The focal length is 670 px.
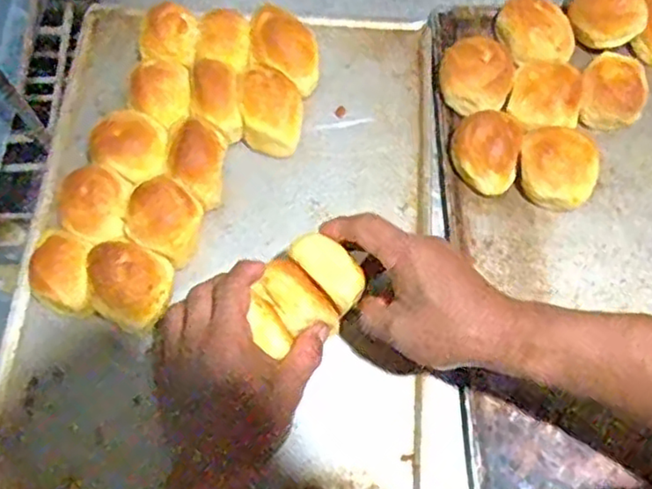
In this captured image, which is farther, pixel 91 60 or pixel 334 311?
pixel 91 60

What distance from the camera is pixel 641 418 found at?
388mm

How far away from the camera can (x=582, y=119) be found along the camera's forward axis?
0.589m

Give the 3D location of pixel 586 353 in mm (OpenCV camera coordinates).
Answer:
(154, 65, 396)

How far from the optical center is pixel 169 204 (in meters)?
0.522

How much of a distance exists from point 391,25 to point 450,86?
9.5 cm

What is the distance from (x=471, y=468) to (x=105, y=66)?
0.463 m

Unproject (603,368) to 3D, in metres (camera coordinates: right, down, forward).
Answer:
(0.161, 0.072, 0.390)

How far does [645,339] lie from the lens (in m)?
0.389

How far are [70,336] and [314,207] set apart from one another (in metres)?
0.221

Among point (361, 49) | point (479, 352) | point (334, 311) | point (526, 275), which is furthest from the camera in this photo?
point (361, 49)

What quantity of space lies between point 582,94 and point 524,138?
7.2 cm

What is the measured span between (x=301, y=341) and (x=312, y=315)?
23 mm

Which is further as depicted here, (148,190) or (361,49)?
(361,49)

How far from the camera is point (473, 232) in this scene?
0.563 metres

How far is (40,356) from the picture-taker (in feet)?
1.706

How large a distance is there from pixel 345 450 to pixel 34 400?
0.239 metres

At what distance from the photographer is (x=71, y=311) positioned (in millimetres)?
507

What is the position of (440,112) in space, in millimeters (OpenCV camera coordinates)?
(104, -120, 607)

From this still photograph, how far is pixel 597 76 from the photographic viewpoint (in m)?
0.586

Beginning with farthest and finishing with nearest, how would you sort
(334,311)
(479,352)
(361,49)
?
(361,49), (334,311), (479,352)

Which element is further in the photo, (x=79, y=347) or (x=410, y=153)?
(x=410, y=153)

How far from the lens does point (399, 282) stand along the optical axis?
0.441m
